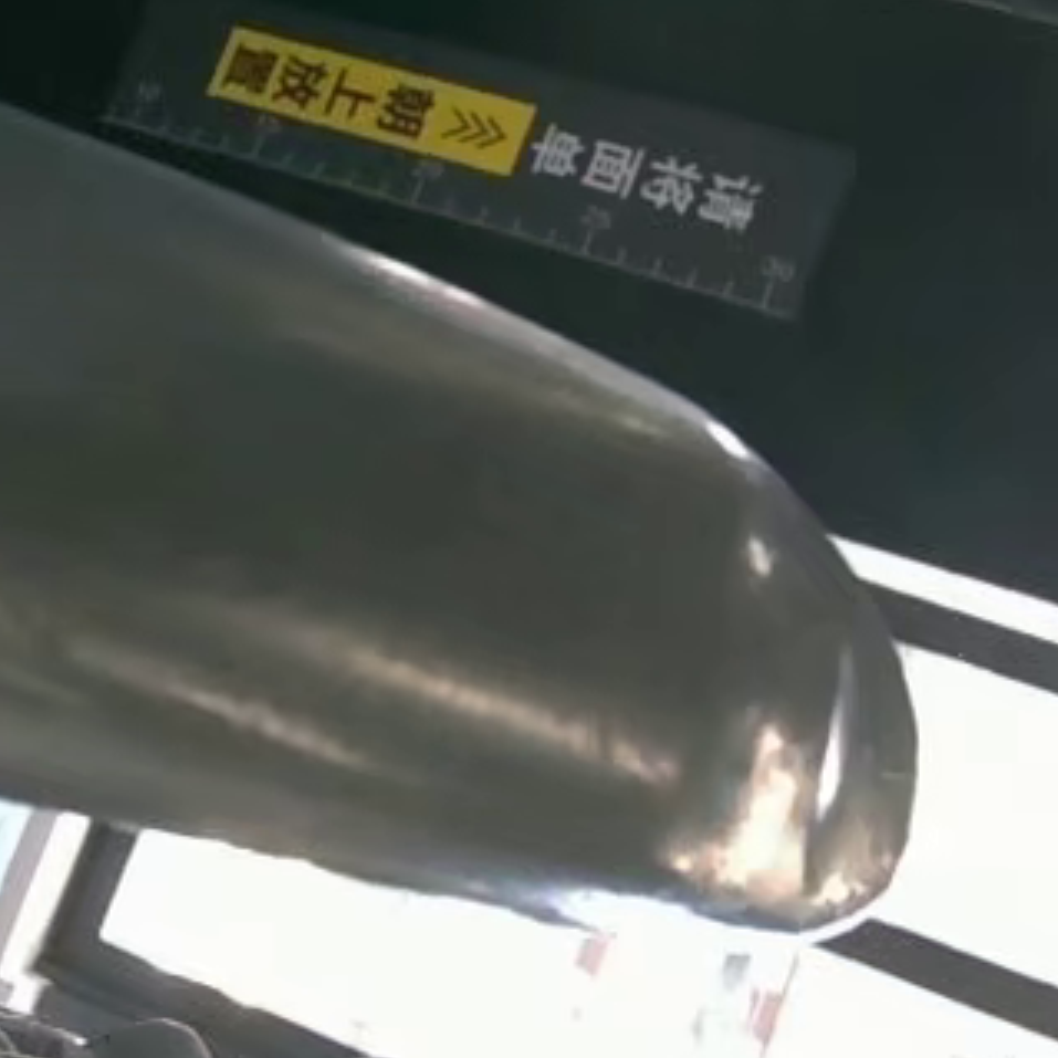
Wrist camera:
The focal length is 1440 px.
Guess how far the label at (684,197) is from the lens. Roughly is fine. Answer in a sentence.
Answer:
The camera is 36 cm from the label at (684,197).
Across, is the label at (684,197) bigger than 2 cm? (Y/N)
Answer:
Y
The length of the label at (684,197) is what? Roughly is fine. Answer in a sentence.
Answer:
I'd say 20 cm.
